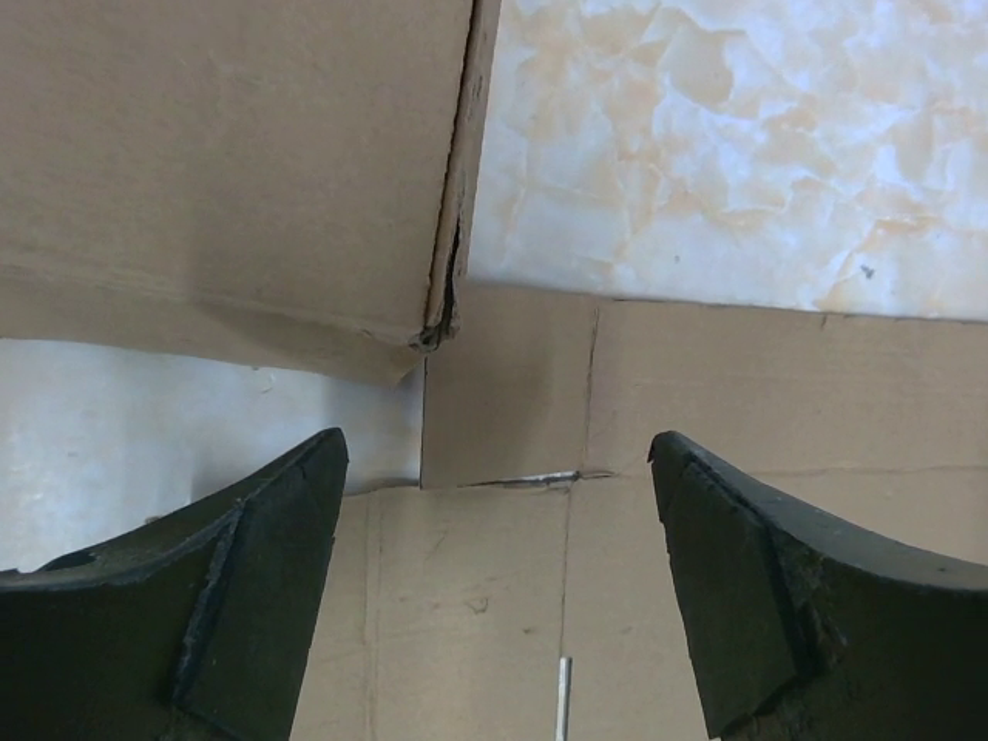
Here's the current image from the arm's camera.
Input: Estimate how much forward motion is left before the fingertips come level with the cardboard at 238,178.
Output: Approximately 1.4 cm
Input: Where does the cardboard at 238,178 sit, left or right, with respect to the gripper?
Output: Left
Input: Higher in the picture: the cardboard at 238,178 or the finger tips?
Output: The cardboard at 238,178
